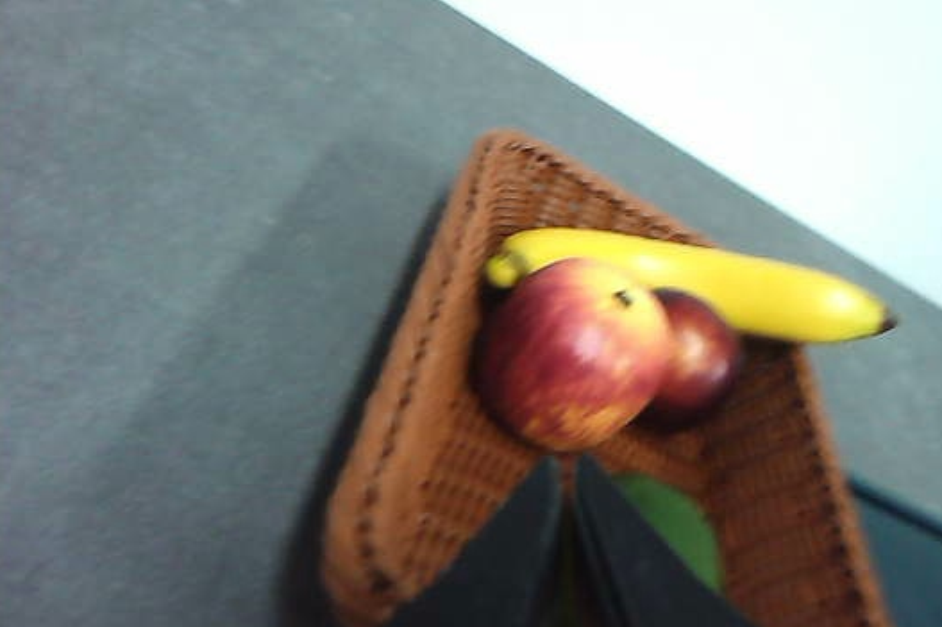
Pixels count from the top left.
Estimate the width of the red apple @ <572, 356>: is it below 10 cm? (Y/N)
Y
As seen in the frame, should the red apple be carried up or down to reach the wicker basket @ <433, 497>?
down
